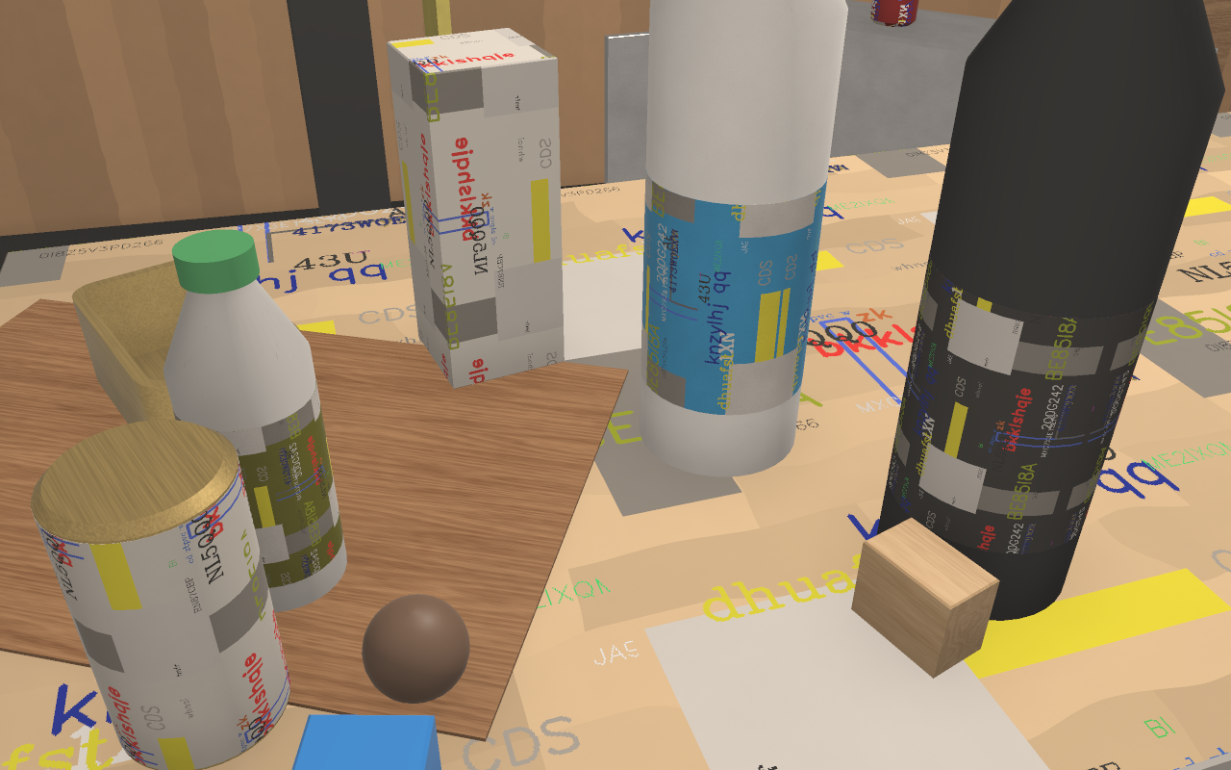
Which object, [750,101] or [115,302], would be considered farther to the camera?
[115,302]

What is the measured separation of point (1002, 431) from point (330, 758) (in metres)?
0.280

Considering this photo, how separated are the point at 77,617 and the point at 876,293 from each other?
0.546 meters

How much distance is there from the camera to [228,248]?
15.65 inches

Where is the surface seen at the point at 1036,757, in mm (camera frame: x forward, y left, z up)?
(407, -164, -145)

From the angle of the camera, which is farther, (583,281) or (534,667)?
(583,281)

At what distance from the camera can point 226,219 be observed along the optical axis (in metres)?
3.080

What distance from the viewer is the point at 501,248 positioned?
58.7 cm

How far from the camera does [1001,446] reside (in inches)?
16.50

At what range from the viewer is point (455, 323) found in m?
0.598

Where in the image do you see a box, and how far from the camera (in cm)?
[482, 199], 56.7 cm

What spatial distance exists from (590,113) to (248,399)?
2933 mm

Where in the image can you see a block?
(923, 596)

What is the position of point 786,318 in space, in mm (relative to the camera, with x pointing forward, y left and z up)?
(511, -84, 33)

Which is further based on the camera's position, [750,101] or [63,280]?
[63,280]

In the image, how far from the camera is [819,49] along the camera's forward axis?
17.42 inches

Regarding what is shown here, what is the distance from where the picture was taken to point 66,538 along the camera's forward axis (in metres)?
0.330

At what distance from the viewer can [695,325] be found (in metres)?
0.509

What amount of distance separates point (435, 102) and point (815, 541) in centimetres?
29.1
